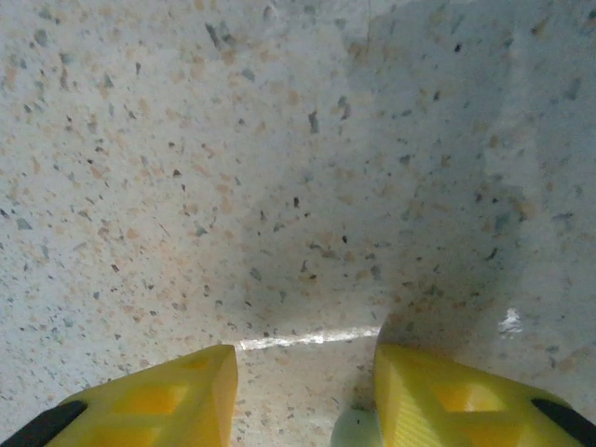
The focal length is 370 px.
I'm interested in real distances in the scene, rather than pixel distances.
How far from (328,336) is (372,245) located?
2.9 centimetres

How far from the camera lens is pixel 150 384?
0.229 ft

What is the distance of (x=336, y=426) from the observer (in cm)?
9.7

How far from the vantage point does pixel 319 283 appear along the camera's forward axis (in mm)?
88

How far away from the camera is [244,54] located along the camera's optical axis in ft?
0.237

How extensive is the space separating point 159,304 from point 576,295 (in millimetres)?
102

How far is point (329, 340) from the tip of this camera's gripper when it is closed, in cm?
0.8

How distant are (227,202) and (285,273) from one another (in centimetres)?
2.2

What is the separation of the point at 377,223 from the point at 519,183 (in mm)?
28

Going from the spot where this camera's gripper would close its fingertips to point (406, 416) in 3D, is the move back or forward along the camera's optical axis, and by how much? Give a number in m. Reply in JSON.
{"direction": "back", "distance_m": 0.027}

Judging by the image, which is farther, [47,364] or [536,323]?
[47,364]

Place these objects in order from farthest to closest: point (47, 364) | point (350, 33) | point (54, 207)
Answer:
point (47, 364), point (54, 207), point (350, 33)

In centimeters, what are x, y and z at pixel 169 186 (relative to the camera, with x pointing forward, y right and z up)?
(8.9, -3.2, 1.0)

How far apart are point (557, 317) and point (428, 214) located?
0.115 ft

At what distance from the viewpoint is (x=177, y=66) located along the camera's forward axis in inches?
3.02

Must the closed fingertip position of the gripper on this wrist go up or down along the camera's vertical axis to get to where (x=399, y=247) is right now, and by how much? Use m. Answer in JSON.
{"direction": "up", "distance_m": 0.030}

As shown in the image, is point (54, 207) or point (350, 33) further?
point (54, 207)

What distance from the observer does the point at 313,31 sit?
0.221 ft

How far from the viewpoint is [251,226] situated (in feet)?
0.286

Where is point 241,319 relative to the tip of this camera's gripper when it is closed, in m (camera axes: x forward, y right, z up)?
(0.006, -0.017, 0.009)

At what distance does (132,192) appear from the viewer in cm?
9.3

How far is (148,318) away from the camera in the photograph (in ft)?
0.358

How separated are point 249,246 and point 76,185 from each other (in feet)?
0.165

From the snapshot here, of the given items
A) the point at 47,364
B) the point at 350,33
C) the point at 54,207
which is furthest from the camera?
the point at 47,364

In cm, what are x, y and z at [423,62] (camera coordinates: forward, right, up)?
(6.5, 2.2, 2.9)

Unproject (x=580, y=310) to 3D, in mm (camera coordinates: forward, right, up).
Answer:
(74, 58, -17)

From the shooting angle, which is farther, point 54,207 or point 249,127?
point 54,207
